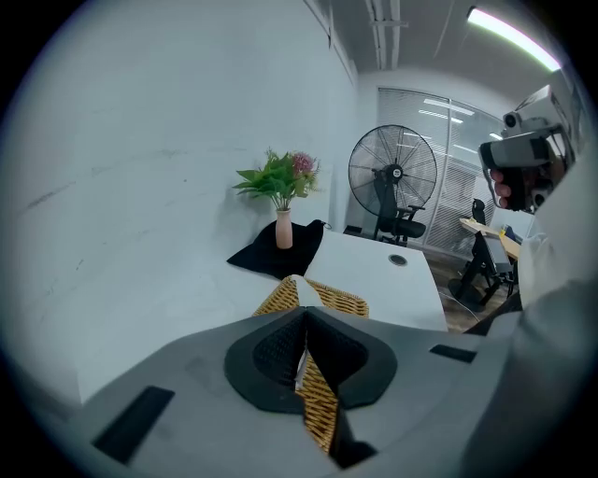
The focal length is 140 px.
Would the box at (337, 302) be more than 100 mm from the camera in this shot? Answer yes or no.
Yes.
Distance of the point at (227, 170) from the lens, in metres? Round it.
Seen from the camera, the point at (227, 170) lies at a depth of 0.33 m.
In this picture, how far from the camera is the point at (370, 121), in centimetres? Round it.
Measured from the camera, the point at (370, 121) is 152 cm away.
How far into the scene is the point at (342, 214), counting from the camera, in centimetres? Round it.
The depth of the point at (342, 214) is 178 cm.
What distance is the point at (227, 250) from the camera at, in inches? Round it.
Seen from the camera, the point at (227, 250) lies at a depth of 15 in.
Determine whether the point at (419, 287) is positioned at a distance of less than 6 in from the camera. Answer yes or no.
No.
